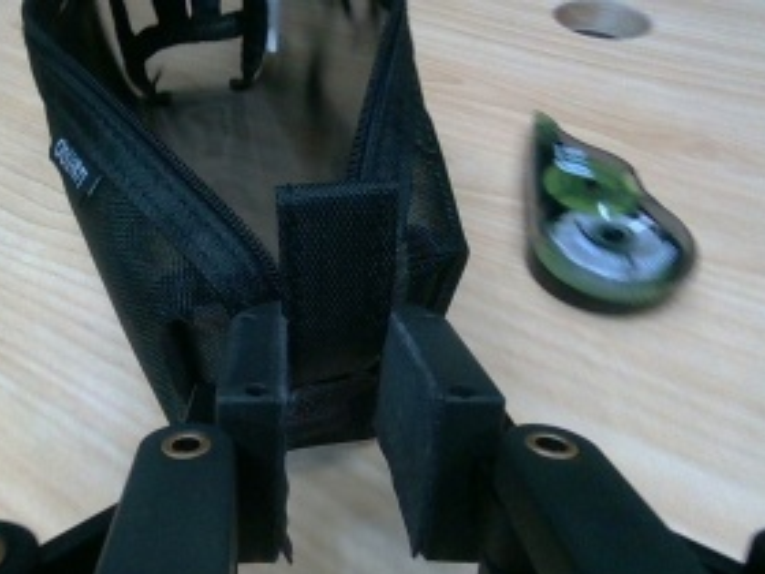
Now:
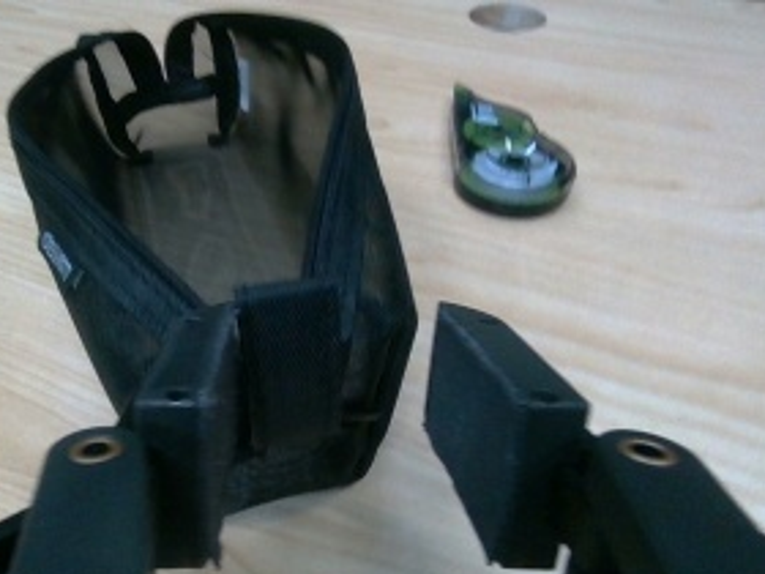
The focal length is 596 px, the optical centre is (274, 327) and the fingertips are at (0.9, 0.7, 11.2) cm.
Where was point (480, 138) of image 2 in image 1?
[567, 197]
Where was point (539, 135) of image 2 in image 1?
[647, 198]
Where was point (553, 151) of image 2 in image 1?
[666, 227]
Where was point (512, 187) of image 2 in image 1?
[608, 275]
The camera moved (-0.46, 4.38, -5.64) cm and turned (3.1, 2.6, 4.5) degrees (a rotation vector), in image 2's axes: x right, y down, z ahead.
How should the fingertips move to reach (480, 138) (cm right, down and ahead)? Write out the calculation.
Match in image 1: (567, 197)
Lens distortion: small
Without the rotation = (567, 197) rotated by (-3.1, -2.6, -4.5) degrees = (522, 212)
Disparity in y = 212 - 138 = 74 px
Pixels from centre = 212 - 327 = -115 px
Depth = (focal length * move down - pixels from centre * move ahead) / disparity = (596 * 4.38 - (-115) * (-5.64)) / 74 = (2610.48 - 648.6) / 74 = 1961.88 / 74 = 26.5 cm
Right of the camera = (x - centre x) * depth / focal length = (480 - 274) * 26.5 / 596 = 9.2 cm
Down from the camera = (y - centre y) * depth / focal length = (138 - 327) * 26.5 / 596 = -8.4 cm
Offset = (right, down, depth) - fingertips = (9.2, -8.4, 26.5) - (0.9, 0.7, 11.2) = (8.3, -9.1, 15.3) cm
Between the fingers? no
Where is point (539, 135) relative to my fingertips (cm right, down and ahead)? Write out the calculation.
Match in image 1: (647, 198)
Lens distortion: small
Without the rotation = (647, 198) rotated by (-3.1, -2.6, -4.5) degrees = (597, 208)
Disparity in y = 208 - 135 = 73 px
Pixels from centre = 208 - 327 = -119 px
Depth = (focal length * move down - pixels from centre * move ahead) / disparity = (596 * 4.38 - (-119) * (-5.64)) / 73 = (2610.48 - 671.16) / 73 = 1939.32 / 73 = 26.6 cm
Right of the camera = (x - centre x) * depth / focal length = (539 - 274) * 26.6 / 596 = 11.8 cm
Down from the camera = (y - centre y) * depth / focal length = (135 - 327) * 26.6 / 596 = -8.6 cm
Offset = (right, down, depth) - fingertips = (11.8, -8.6, 26.6) - (0.9, 0.7, 11.2) = (10.9, -9.3, 15.4) cm
Between the fingers? no
